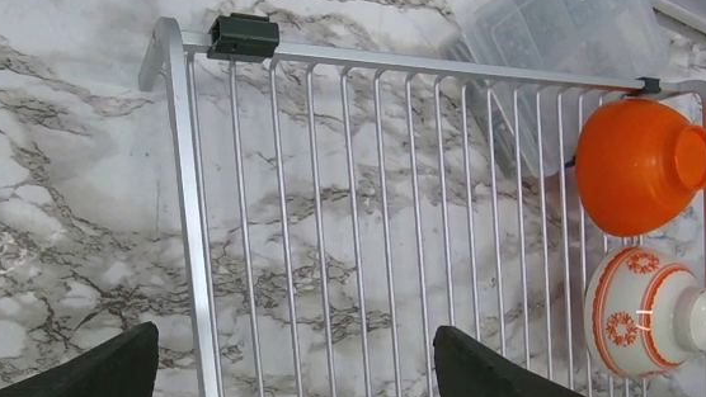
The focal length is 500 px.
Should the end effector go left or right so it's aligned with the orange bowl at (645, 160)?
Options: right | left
right
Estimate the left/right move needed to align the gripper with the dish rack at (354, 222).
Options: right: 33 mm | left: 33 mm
right: 33 mm
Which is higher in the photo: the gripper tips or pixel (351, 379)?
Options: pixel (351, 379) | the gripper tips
the gripper tips
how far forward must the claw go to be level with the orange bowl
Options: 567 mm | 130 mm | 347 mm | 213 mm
213 mm
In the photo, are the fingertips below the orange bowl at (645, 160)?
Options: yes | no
yes
